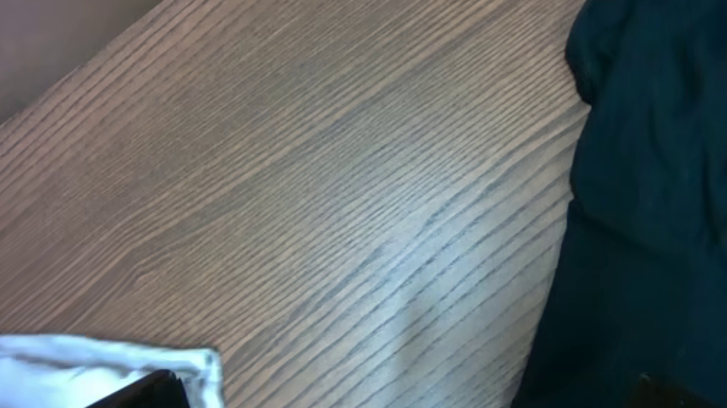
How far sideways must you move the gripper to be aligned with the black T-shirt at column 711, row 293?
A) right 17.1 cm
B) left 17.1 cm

A) right 17.1 cm

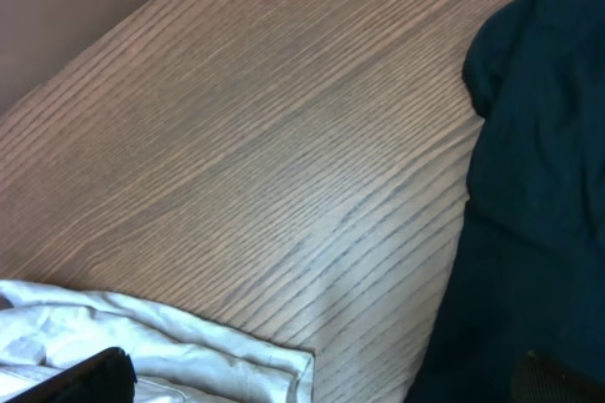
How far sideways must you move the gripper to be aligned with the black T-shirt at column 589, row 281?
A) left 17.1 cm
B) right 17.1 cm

B) right 17.1 cm

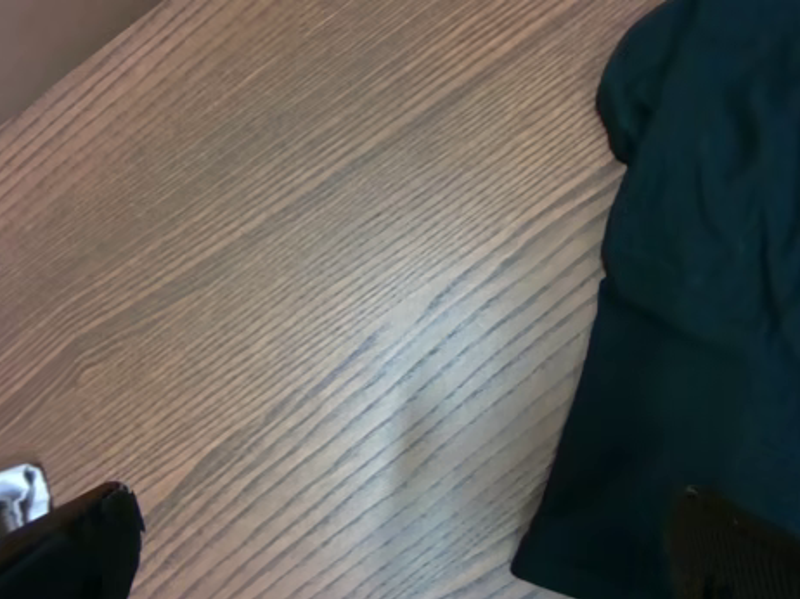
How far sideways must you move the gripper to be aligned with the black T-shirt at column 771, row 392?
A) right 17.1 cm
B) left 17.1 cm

A) right 17.1 cm

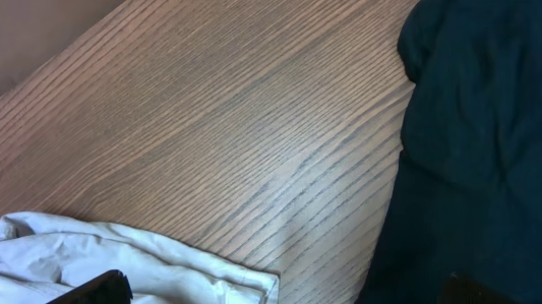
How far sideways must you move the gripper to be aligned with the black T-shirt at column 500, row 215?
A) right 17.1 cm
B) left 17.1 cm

A) right 17.1 cm

